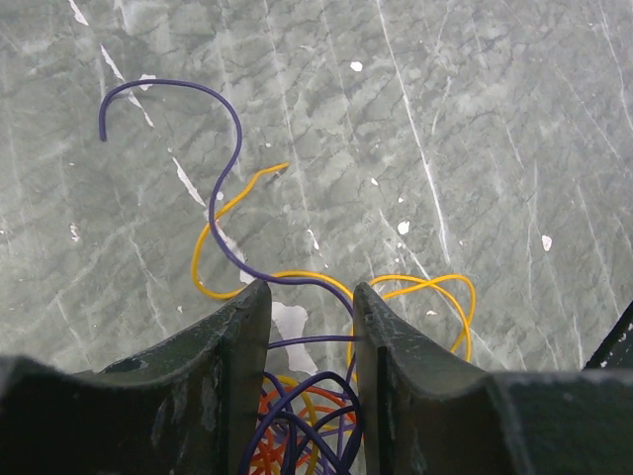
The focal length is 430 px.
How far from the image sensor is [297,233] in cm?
20.2

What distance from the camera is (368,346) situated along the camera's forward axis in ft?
0.33

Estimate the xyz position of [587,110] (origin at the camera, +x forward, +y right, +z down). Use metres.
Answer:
(0.315, 0.205, -0.096)

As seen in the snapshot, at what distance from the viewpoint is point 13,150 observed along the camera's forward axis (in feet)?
0.55

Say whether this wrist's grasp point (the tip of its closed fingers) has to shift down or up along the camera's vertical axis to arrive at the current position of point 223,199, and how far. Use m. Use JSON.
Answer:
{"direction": "up", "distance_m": 0.035}

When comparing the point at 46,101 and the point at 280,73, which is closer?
the point at 46,101

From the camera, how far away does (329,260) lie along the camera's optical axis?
20.5 centimetres

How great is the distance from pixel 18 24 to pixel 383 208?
17.9 centimetres

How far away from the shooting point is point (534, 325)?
0.803 ft

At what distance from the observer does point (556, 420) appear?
31 millimetres

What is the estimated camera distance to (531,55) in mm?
304

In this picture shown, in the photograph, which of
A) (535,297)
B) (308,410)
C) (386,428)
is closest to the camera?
(386,428)

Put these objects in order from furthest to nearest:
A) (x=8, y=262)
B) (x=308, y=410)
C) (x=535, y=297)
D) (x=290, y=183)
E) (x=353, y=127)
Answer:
(x=535, y=297) → (x=353, y=127) → (x=290, y=183) → (x=308, y=410) → (x=8, y=262)

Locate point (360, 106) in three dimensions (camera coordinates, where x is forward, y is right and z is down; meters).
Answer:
(0.234, 0.024, -0.072)

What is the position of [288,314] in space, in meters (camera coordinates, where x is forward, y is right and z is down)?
(0.191, -0.012, 0.034)

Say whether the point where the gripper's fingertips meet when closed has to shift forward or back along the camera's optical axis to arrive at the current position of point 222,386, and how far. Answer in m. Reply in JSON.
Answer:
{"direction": "back", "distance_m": 0.064}

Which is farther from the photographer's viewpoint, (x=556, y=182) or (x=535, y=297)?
(x=556, y=182)

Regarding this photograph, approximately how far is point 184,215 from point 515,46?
10.33 inches

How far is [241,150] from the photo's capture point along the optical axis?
20.2 cm

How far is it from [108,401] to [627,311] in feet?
1.09

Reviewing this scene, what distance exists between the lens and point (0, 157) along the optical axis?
0.537 feet

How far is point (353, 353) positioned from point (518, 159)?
17.2 centimetres

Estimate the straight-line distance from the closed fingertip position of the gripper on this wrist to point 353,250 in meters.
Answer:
0.07

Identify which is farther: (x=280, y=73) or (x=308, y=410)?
(x=280, y=73)

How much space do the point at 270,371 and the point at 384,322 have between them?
0.09m

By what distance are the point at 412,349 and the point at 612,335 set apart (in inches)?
10.01

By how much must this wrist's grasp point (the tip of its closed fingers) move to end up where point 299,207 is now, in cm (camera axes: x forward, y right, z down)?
(5.6, -0.6, -3.3)
